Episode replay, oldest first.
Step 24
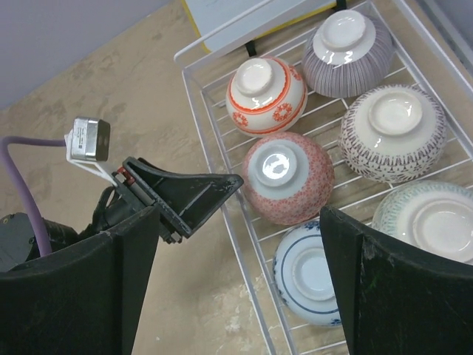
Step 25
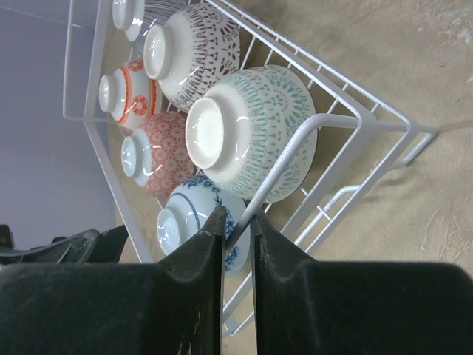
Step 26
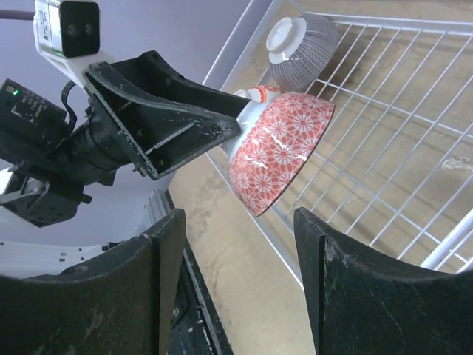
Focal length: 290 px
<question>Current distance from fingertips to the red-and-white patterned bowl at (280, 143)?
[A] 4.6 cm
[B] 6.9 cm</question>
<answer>B</answer>
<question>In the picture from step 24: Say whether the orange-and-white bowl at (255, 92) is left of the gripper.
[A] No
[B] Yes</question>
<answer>A</answer>
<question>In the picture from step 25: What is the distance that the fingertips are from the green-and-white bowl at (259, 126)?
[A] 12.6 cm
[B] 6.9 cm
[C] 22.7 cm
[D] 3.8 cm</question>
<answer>B</answer>
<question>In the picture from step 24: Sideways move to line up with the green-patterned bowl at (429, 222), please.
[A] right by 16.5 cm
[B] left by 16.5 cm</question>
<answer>A</answer>
